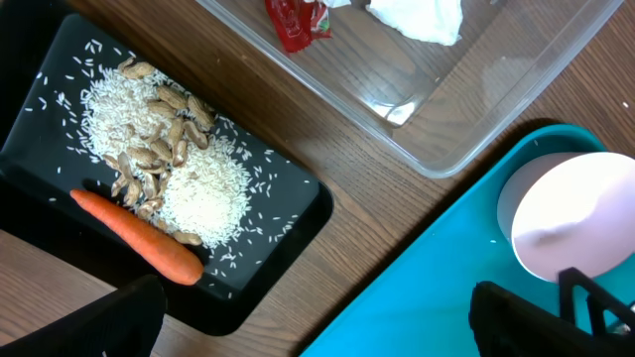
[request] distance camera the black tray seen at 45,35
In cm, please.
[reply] 24.6
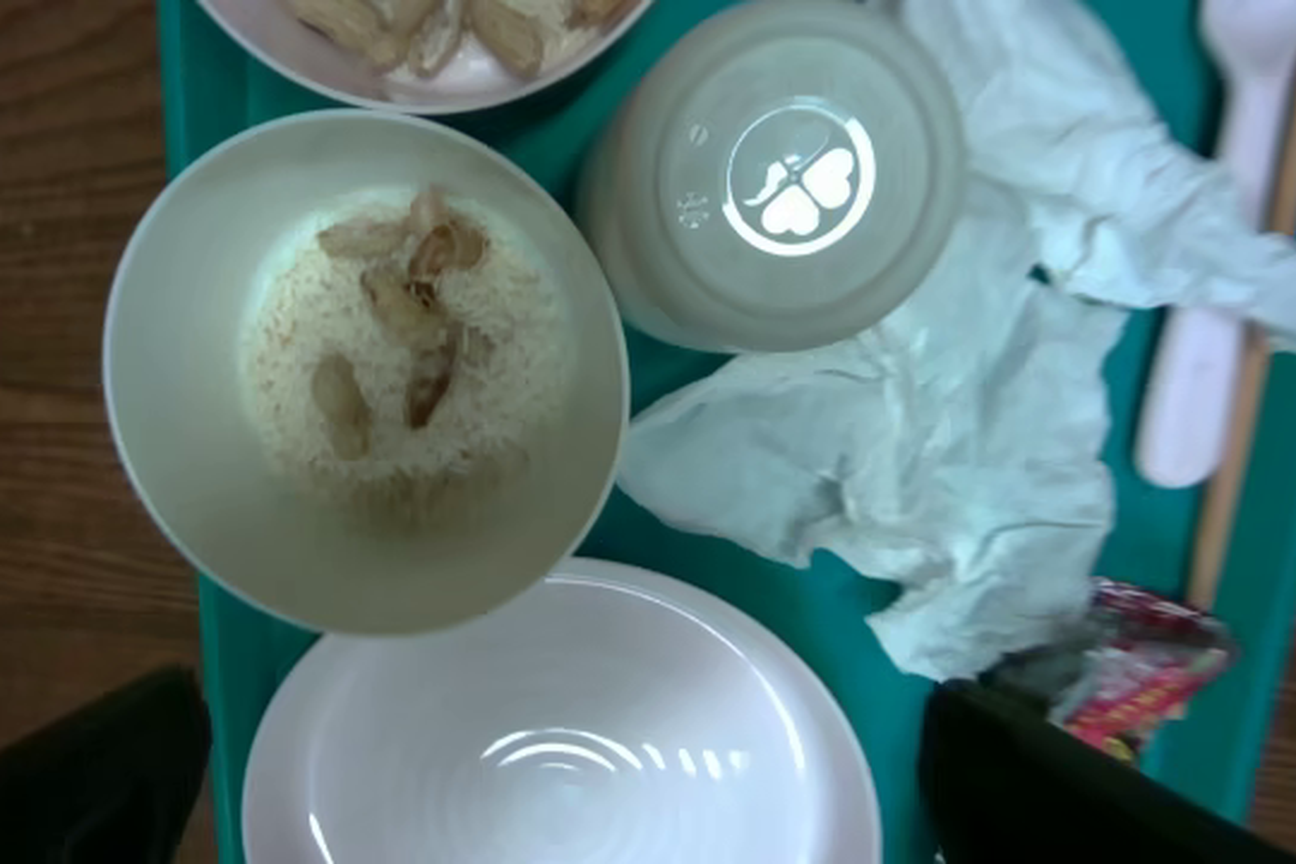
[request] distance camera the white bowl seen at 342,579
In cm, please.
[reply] 19.9
